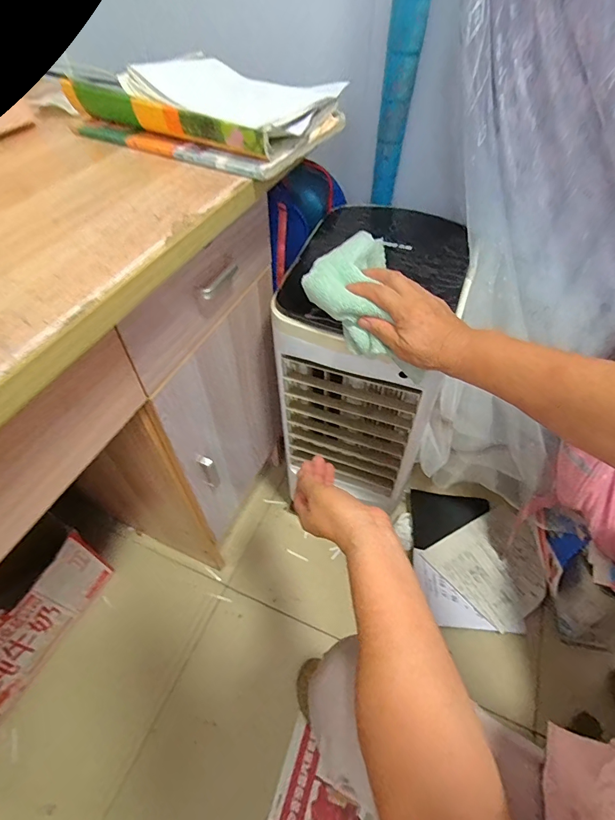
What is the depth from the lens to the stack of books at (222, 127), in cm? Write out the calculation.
Edges: (66, 76), (342, 125)
Real span across the view ≈ 32.4 cm
Apparent span = √((342 - 66)² + (125 - 76)²) = 280 px
Focal length ≈ 410 px
Distance from the camera = focal length · real span / apparent span = 410 · 32.4 / 280 = 47.4 cm
